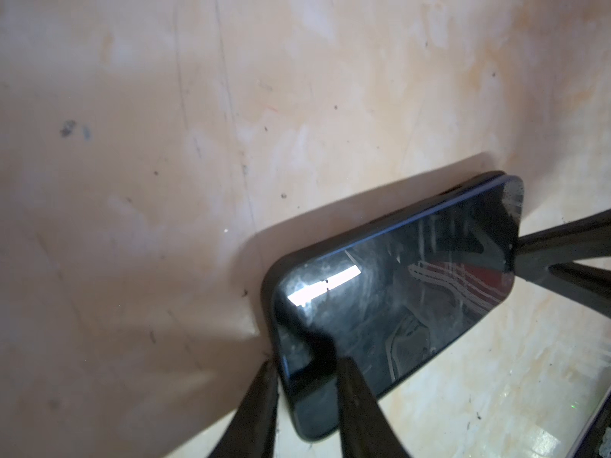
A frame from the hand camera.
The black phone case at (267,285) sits 8.7 cm from the camera.
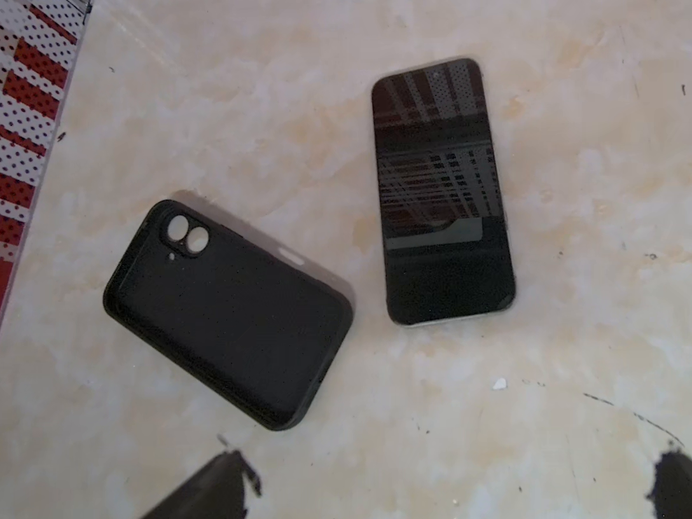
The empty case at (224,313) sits 27.7 cm from the camera.
